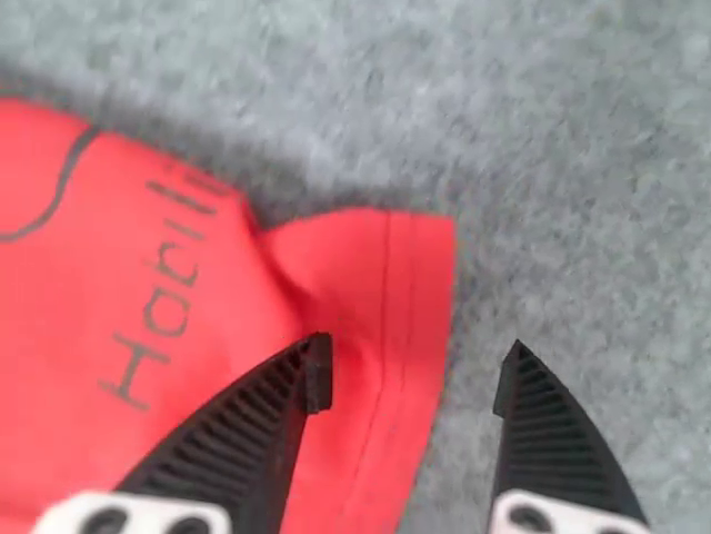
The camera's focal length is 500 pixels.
The z-distance from the camera to pixel 160,260 is 13.7 cm.
Pixel 357,206 has a depth from the camera of 14.7 cm.
The z-distance from the camera to pixel 550,181 is 15.0 cm.
